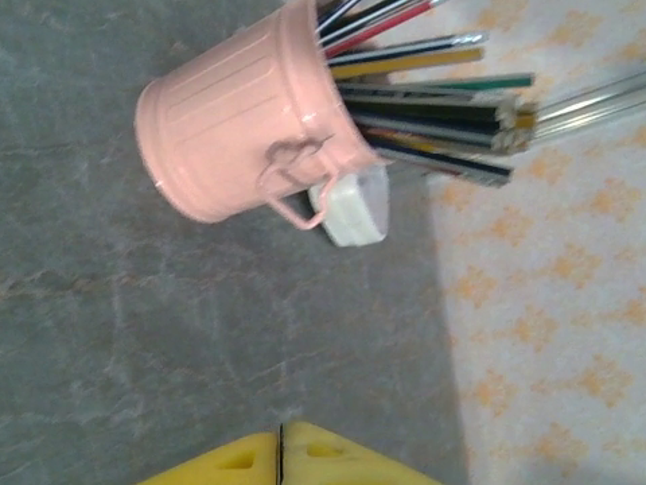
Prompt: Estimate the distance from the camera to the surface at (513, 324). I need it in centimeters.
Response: 70 centimetres

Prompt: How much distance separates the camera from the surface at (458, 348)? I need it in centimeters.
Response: 72 centimetres

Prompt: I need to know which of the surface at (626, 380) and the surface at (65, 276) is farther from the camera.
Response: the surface at (626, 380)

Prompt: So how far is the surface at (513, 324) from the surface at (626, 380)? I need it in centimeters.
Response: 14 centimetres

